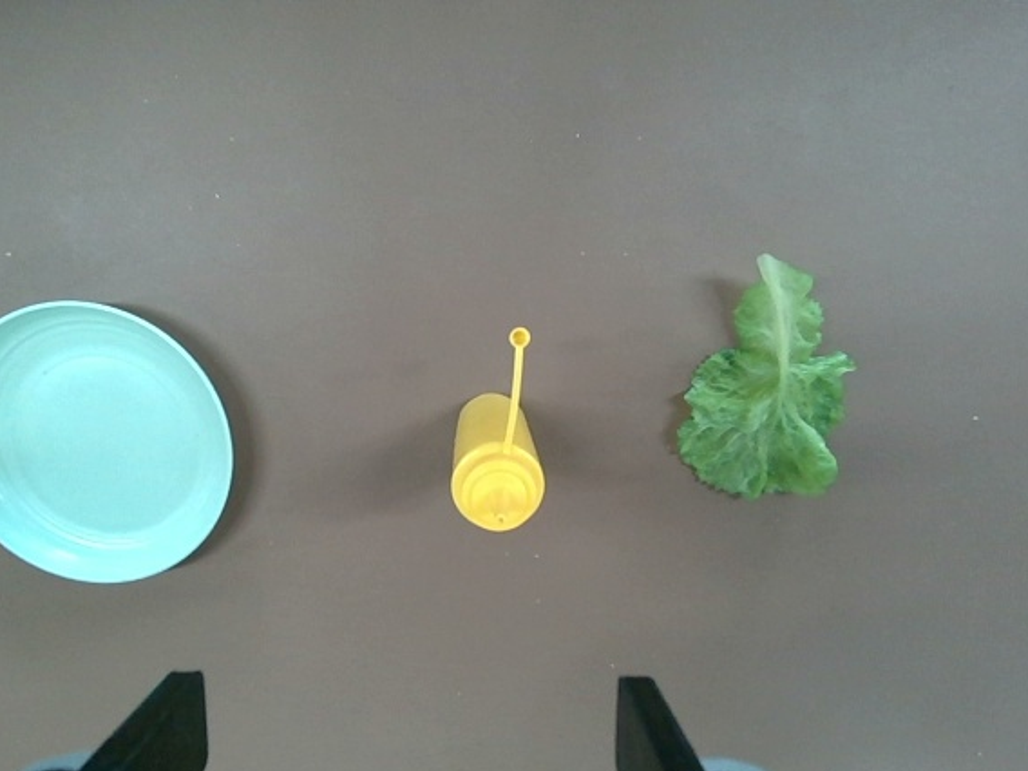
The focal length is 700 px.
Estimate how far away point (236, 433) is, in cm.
49.7
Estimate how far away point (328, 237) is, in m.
0.463
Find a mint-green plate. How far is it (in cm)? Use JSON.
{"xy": [87, 433], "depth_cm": 49.2}
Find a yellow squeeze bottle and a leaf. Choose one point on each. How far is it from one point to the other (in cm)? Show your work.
Yellow squeeze bottle: at (498, 475), depth ≈ 34.4 cm
Leaf: at (768, 406), depth ≈ 46.8 cm
Offset in the image plane ≈ 19.1 cm
Depth offset = 46.8 - 34.4 = 12.4 cm
Total distance = √(offset in the image plane² + depth offset²) = √(19.1² + 12.4²) = 22.8 cm
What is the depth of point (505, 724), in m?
0.552
